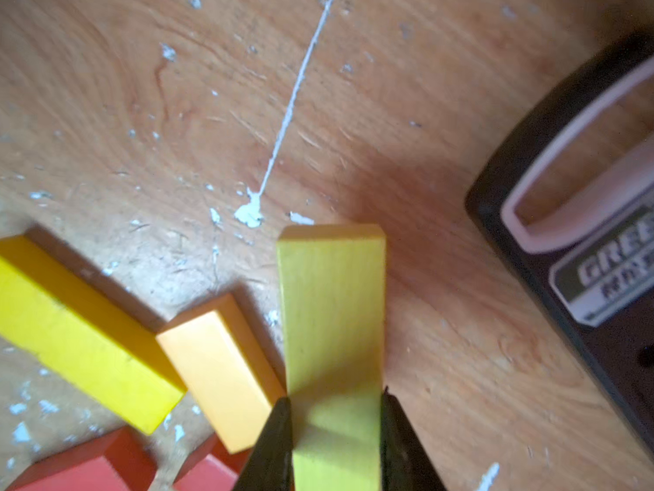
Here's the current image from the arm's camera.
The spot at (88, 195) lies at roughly 12.2 cm from the camera.
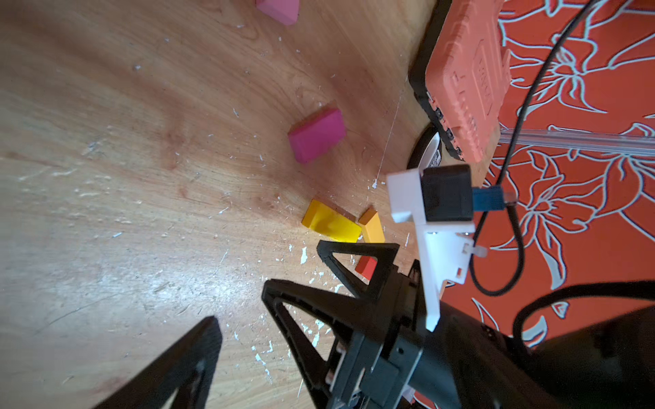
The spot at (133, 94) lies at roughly 13.9 cm from the camera.
